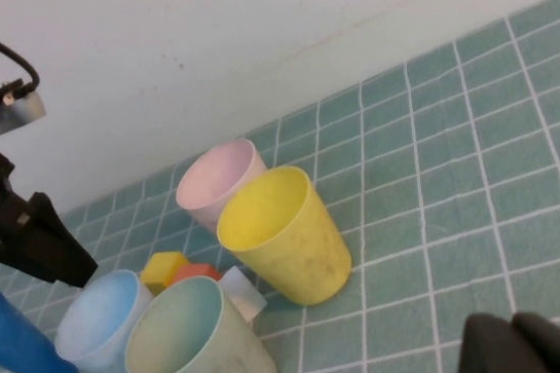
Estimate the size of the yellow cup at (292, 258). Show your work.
Actual size ≈ 10.7 cm
Endpoints: (249, 183), (317, 302)
Size in pixels = sqrt((317 - 249)^2 + (302 - 183)^2) = 137 px
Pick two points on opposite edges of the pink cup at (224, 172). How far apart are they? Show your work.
Actual size ≈ 8.4 cm
Endpoints: (190, 214), (250, 142)
Size in pixels = sqrt((250 - 190)^2 + (214 - 142)^2) = 94 px
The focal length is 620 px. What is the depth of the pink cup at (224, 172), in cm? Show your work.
Depth = focal length * actual size / size in pixels = 620 * 8.4 / 94 = 55.4 cm
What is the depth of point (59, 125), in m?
0.76
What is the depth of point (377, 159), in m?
0.57
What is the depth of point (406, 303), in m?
0.44
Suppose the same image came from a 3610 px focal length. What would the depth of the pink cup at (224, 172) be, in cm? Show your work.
Depth = focal length * actual size / size in pixels = 3610 * 8.4 / 94 = 322.6 cm
